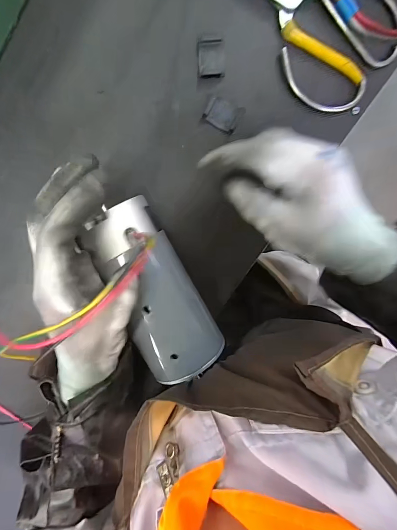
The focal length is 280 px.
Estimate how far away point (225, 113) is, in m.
0.28
